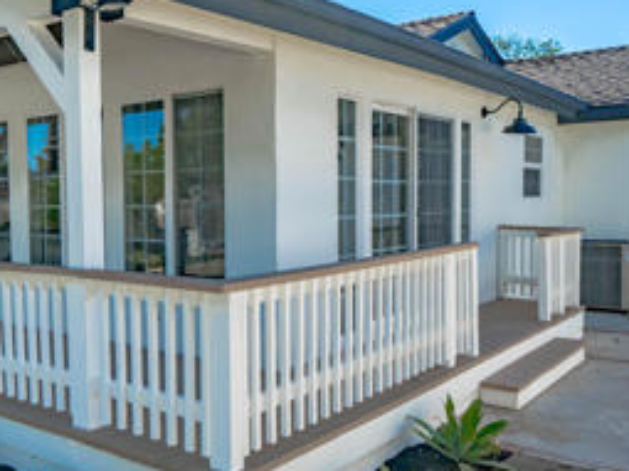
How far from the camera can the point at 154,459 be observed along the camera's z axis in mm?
3150

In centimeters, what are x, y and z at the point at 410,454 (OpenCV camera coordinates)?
(57, 134, 434)

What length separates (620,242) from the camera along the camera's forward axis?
916cm

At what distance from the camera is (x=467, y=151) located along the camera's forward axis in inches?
303

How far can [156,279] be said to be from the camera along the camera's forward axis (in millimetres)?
3182

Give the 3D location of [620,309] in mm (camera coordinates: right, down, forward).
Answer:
(3778, 931, 9184)

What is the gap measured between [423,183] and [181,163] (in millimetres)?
2545

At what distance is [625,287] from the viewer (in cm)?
910

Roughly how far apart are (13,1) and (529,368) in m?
4.58

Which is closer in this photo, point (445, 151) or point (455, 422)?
point (455, 422)

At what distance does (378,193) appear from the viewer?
243 inches

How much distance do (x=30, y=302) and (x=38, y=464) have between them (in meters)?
0.90

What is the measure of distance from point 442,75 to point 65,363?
4080 millimetres

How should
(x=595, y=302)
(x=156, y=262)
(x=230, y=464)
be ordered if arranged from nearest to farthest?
(x=230, y=464)
(x=156, y=262)
(x=595, y=302)

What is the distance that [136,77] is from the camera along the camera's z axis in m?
5.50

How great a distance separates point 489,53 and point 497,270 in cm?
352

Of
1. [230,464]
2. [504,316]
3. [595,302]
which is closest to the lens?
[230,464]

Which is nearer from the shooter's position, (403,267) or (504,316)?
(403,267)

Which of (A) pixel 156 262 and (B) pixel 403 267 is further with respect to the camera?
(A) pixel 156 262

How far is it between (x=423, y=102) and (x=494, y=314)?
7.45ft

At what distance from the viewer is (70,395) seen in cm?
358

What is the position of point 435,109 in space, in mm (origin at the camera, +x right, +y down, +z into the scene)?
(1137, -1214, 6906)

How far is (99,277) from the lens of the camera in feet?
11.0
